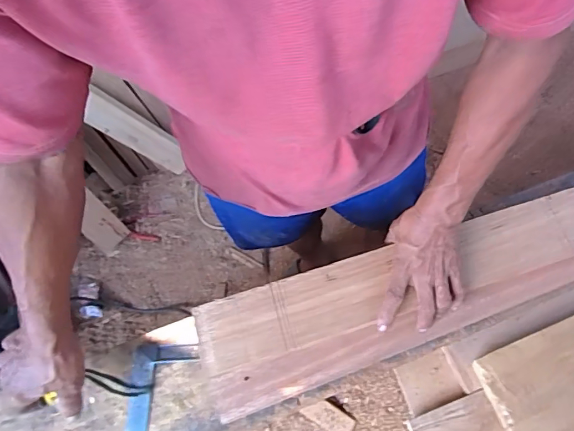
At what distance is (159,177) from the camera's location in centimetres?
149.1

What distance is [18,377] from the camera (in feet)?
1.845

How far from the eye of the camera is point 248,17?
0.282 metres

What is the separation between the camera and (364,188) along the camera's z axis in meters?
0.646

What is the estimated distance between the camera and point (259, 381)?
57.4 cm

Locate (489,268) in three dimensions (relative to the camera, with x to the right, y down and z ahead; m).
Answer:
(0.281, 0.073, 0.562)

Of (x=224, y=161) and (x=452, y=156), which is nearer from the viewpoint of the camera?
(x=452, y=156)

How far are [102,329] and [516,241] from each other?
111.3 cm

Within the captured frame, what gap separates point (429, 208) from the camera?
51.1 cm

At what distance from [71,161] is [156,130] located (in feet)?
3.080

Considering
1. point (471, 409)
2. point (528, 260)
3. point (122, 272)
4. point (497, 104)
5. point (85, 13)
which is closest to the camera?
point (85, 13)

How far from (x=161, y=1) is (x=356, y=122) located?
210 millimetres

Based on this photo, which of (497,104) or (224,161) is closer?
(497,104)

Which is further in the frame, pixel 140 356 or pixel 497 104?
pixel 140 356

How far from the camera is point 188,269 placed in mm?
1331

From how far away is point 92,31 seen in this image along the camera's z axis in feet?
0.903

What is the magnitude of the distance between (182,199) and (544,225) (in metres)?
1.103

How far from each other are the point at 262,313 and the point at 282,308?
2.7 cm

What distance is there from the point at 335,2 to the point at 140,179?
1.317 metres

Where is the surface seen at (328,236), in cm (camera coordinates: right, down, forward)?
(13.5, 6.2, 132.8)

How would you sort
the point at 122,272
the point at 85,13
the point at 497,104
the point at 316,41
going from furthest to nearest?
1. the point at 122,272
2. the point at 497,104
3. the point at 316,41
4. the point at 85,13

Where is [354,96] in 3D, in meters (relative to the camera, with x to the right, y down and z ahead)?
(0.063, -0.107, 0.381)

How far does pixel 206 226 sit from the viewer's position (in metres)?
1.384
